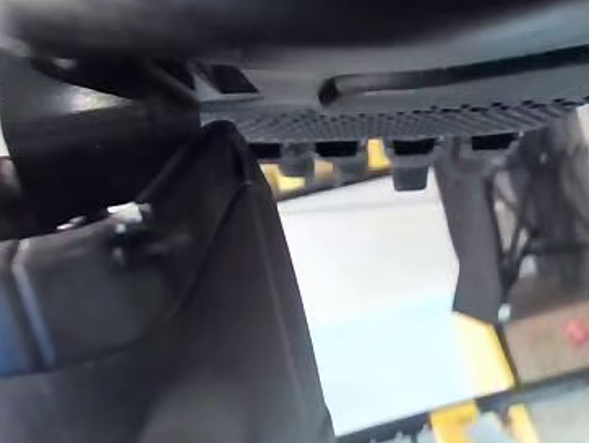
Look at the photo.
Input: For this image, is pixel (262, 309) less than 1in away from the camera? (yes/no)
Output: no
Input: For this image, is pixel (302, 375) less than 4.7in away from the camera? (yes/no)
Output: yes
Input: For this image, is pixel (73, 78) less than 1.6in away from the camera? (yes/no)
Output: no
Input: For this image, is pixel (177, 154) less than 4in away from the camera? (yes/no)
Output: yes
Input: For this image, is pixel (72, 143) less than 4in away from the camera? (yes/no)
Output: yes
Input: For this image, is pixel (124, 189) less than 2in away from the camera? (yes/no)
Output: no
